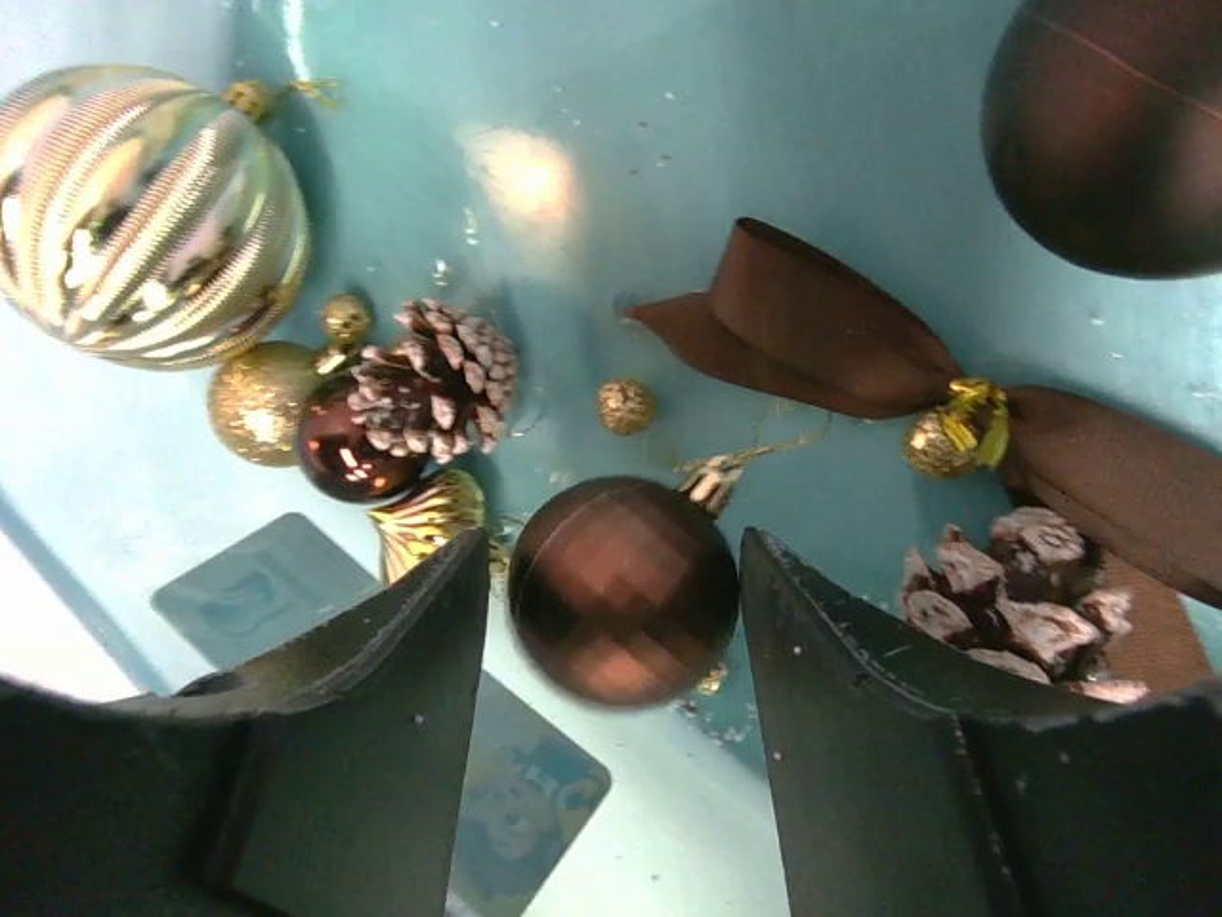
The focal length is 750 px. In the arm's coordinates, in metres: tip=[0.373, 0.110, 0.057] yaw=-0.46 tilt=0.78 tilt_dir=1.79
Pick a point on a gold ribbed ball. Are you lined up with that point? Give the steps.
Gold ribbed ball: at (625, 402)
Going straight down, the gripper lands at: (613, 548)
Error right in the image ≈ -0.017 m
Error up in the image ≈ 0.022 m
Image right, in the arm's axes = (cos(yaw), sin(yaw)) = (cos(-0.46), sin(-0.46)) = (0.896, -0.444)
Image up, in the arm's axes = (-sin(yaw), cos(yaw)) = (0.444, 0.896)
Move = error right × image right + error up × image up = -0.017 × (0.896, -0.444) + 0.022 × (0.444, 0.896) = (-0.005, 0.027) m
New position = tip + move = (0.373, 0.110) + (-0.005, 0.027) = (0.368, 0.137) m
Length of the move = √((-0.005)² + 0.027²) = 0.027 m
Lined up (within 0.02 m)? 0.027 ≥ 0.02, so no
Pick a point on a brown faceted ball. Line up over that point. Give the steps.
Brown faceted ball: at (621, 568)
Going straight down, the gripper lands at: (613, 548)
Error right in the image ≈ 0.010 m
Error up in the image ≈ 0.004 m
Image right, in the arm's axes = (cos(yaw), sin(yaw)) = (cos(-0.46), sin(-0.46)) = (0.896, -0.444)
Image up, in the arm's axes = (-sin(yaw), cos(yaw)) = (0.444, 0.896)
Move = error right × image right + error up × image up = 0.010 × (0.896, -0.444) + 0.004 × (0.444, 0.896) = (0.011, -0.001) m
New position = tip + move = (0.373, 0.110) + (0.011, -0.001) = (0.384, 0.109) m
Length of the move = √(0.011² + (-0.001)²) = 0.011 m
Lined up before moving (within 0.02 m)? 0.011 < 0.02, so yes
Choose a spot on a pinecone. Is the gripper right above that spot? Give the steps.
Pinecone: at (443, 383)
Going straight down, the gripper lands at: (613, 548)
Error right in the image ≈ -0.054 m
Error up in the image ≈ 0.027 m
Image right, in the arm's axes = (cos(yaw), sin(yaw)) = (cos(-0.46), sin(-0.46)) = (0.896, -0.444)
Image up, in the arm's axes = (-sin(yaw), cos(yaw)) = (0.444, 0.896)
Move = error right × image right + error up × image up = -0.054 × (0.896, -0.444) + 0.027 × (0.444, 0.896) = (-0.036, 0.048) m
New position = tip + move = (0.373, 0.110) + (-0.036, 0.048) = (0.337, 0.158) m
Length of the move = √((-0.036)² + 0.048²) = 0.060 m
Lined up (within 0.02 m)? 0.060 ≥ 0.02, so no
